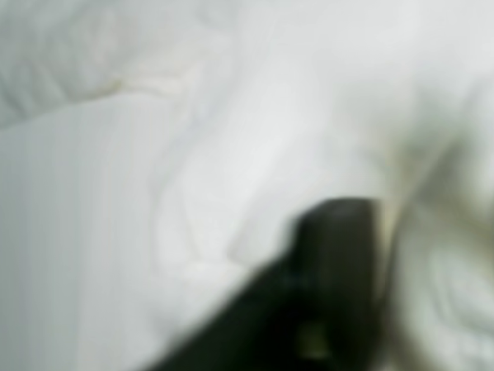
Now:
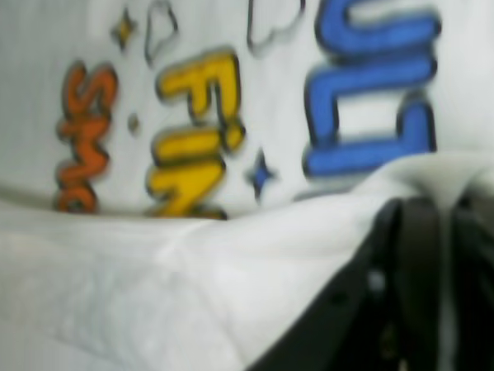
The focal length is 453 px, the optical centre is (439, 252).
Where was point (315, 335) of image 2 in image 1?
on the gripper
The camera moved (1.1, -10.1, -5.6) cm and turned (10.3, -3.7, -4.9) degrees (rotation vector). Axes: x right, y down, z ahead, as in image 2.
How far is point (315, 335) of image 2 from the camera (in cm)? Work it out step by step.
In image 1: it moves with the camera, so can't triangulate
Depth by eye ≈ 7.6 cm
